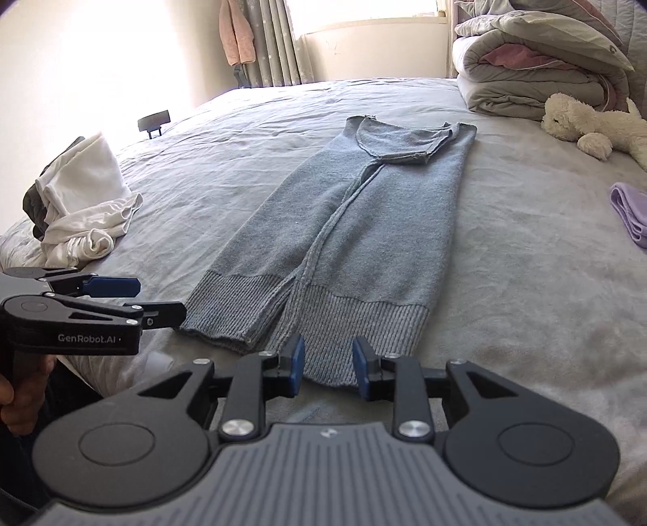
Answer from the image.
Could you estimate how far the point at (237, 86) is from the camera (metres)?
Around 2.498 metres
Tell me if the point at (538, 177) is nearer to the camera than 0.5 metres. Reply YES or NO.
YES
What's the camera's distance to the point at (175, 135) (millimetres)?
Around 1004 millimetres
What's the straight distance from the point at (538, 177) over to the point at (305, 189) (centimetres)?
Around 34.0 centimetres
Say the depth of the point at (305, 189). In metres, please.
Around 0.363 metres
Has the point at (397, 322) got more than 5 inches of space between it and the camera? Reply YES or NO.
YES
